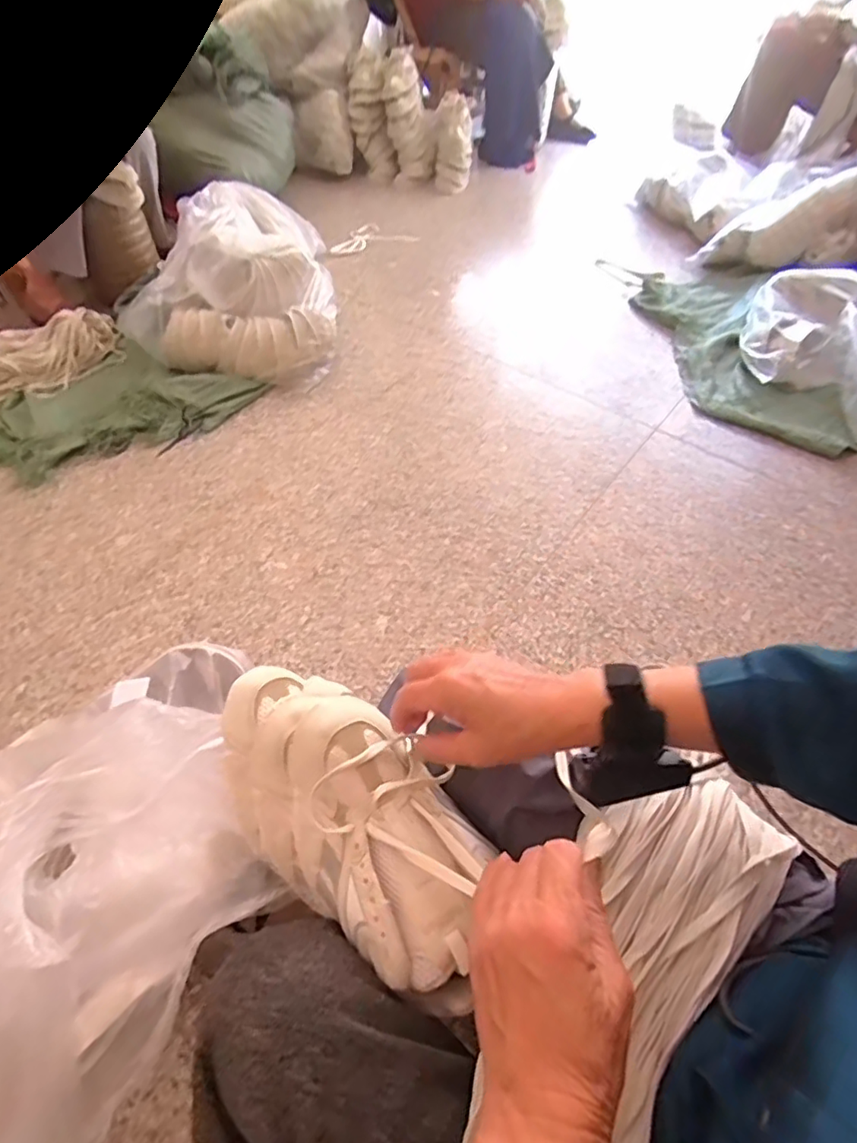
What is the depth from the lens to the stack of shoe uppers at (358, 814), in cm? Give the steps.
Opposite edges: (227, 694), (468, 954)
Actual size parallel to the image plane ≈ 26.3 cm
Size in pixels = √((468 - 227)² + (954 - 694)²) = 355 px
Focal length ≈ 570 px
Distance = focal length · actual size / size in pixels = 570 · 26.3 / 355 = 42.2 cm
